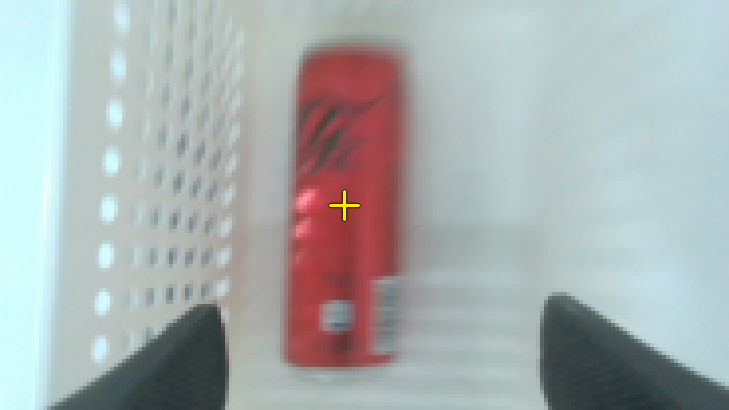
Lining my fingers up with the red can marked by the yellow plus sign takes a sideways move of 0.013 m to the left.
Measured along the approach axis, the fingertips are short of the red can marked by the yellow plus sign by 0.094 m.
